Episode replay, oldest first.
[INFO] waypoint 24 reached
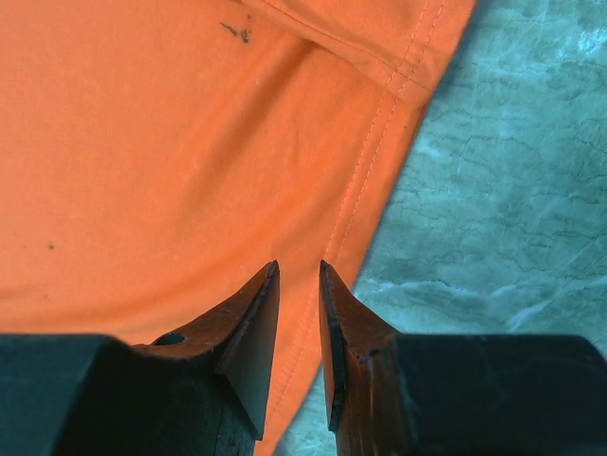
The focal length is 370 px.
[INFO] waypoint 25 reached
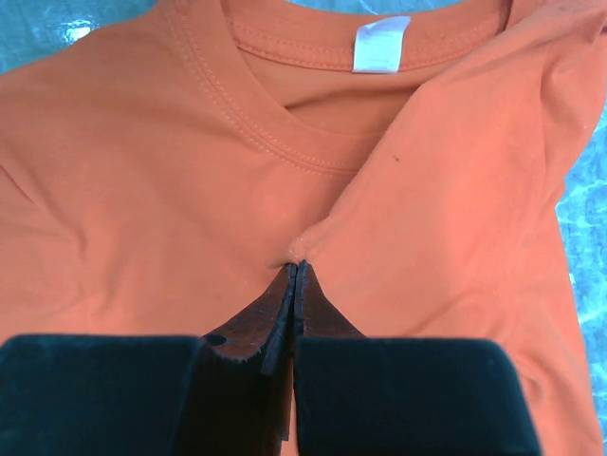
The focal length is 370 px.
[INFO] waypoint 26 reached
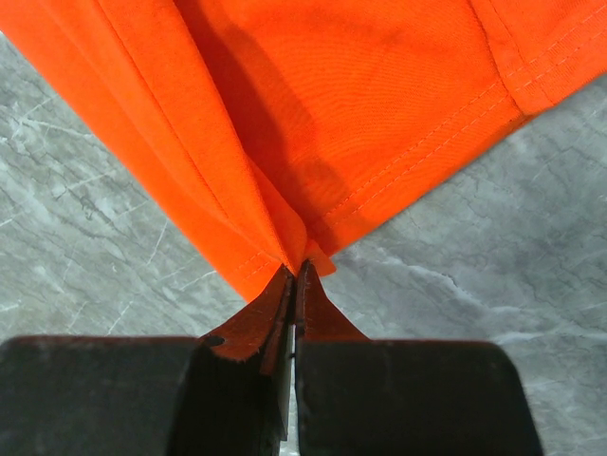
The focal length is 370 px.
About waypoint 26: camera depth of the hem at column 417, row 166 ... 14cm
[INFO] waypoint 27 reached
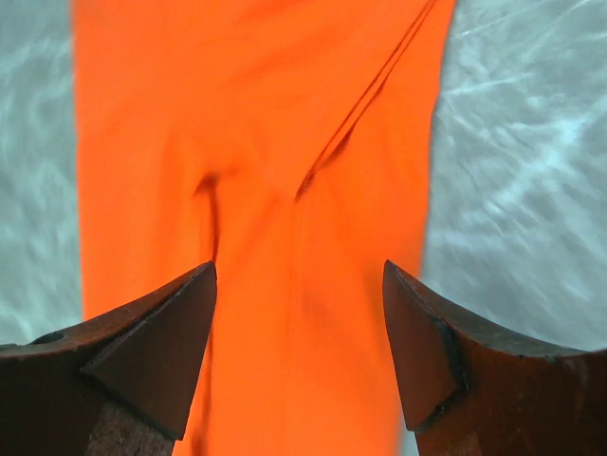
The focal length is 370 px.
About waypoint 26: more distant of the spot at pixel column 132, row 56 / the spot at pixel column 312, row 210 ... The spot at pixel column 312, row 210
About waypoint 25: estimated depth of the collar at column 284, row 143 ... 20cm
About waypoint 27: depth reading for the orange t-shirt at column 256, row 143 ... 23cm
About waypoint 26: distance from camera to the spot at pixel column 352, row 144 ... 15cm
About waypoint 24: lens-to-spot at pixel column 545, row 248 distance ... 17cm
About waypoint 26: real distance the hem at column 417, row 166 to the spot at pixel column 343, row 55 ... 5cm
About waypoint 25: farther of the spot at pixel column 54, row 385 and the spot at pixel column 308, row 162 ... The spot at pixel column 308, row 162
